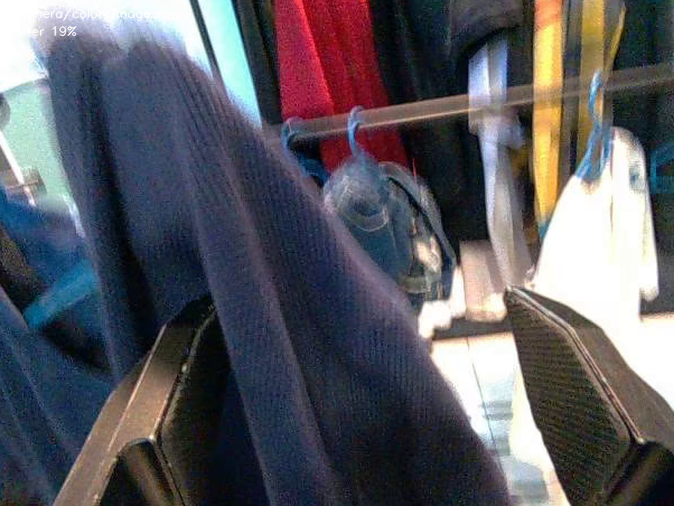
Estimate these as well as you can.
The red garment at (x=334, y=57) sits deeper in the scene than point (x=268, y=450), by 67.3 cm.
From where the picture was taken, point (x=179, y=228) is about 9.4 cm away.
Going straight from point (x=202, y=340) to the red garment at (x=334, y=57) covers 75.7 cm.
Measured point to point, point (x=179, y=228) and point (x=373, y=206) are 55.3 cm apart.
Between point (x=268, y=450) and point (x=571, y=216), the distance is 61.7 cm.
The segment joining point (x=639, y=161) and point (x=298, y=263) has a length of 75.4 cm.
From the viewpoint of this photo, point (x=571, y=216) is 60.3 cm away.
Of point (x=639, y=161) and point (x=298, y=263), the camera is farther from point (x=639, y=161).
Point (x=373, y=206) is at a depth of 63.7 cm.
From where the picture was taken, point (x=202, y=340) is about 9.0 cm away.
